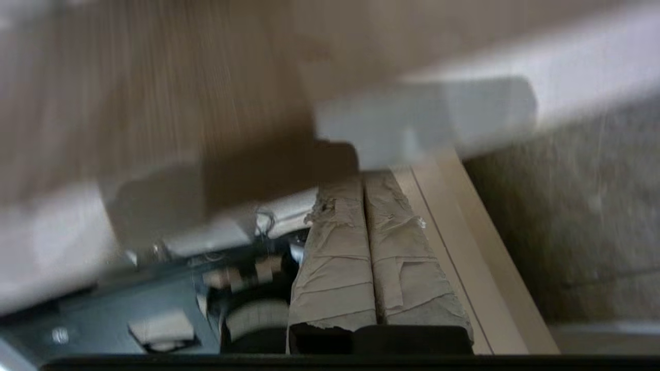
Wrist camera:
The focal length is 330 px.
> Find the distance between the point at (610, 180) and the camera.
38.6 cm
> depth check: the point at (642, 130) vs the point at (607, 180), which is farther
The point at (607, 180)
> Please report the distance between the lens and the point at (644, 169).
33.9 cm
> I'd like the distance from the camera to the point at (631, 202).
36.6 cm
> How far do you reckon the point at (607, 180) is from the point at (610, 180)?
0.5 cm
